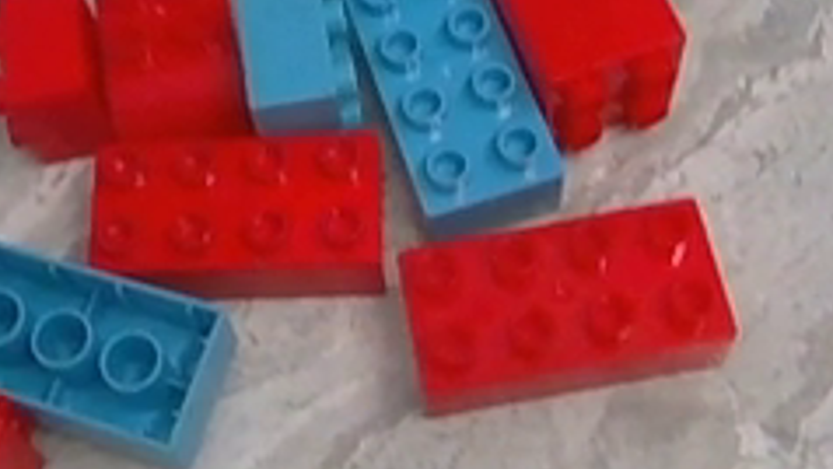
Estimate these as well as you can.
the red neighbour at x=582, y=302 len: 6 centimetres
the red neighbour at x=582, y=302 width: 3 centimetres
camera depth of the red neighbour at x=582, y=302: 28 centimetres
